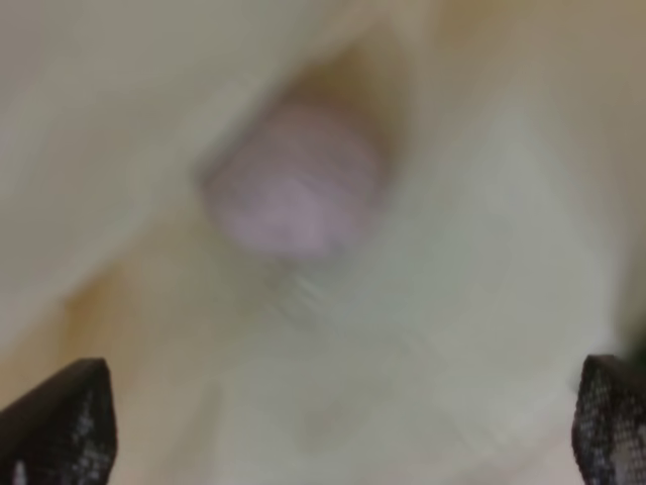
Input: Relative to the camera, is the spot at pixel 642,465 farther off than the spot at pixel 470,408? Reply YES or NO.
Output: NO
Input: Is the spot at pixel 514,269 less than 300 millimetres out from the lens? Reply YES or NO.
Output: YES
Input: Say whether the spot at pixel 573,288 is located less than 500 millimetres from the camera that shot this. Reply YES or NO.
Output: YES
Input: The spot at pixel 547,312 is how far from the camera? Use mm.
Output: Looks like 229 millimetres.
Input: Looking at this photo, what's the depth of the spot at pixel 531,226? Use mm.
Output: The spot at pixel 531,226 sits about 223 millimetres away.
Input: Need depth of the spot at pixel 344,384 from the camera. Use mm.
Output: Looks like 254 millimetres.
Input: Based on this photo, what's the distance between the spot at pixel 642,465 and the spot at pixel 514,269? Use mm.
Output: 137 millimetres
